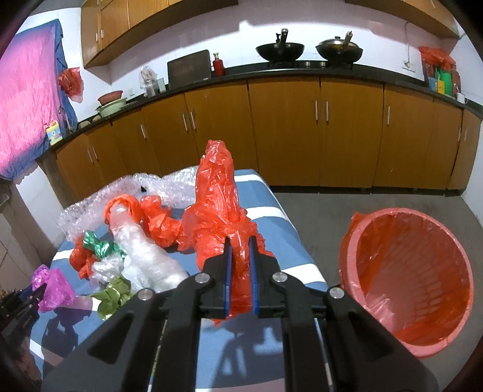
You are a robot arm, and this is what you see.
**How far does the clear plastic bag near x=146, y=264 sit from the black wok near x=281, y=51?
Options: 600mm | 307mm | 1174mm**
1174mm

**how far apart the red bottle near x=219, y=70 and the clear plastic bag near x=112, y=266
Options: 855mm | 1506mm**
1506mm

